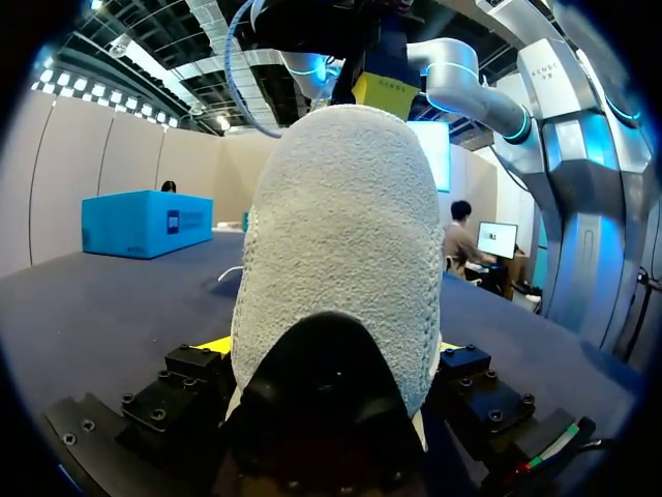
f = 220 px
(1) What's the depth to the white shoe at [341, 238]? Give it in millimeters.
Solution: about 51 mm
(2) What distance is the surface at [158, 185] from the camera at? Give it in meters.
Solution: about 1.798 m
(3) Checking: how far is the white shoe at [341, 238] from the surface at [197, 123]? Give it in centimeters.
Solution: about 637.2 cm
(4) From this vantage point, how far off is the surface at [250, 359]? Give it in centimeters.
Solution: about 5.2 cm
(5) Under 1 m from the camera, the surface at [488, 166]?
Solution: nope
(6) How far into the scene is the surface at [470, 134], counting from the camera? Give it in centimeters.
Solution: about 301.0 cm
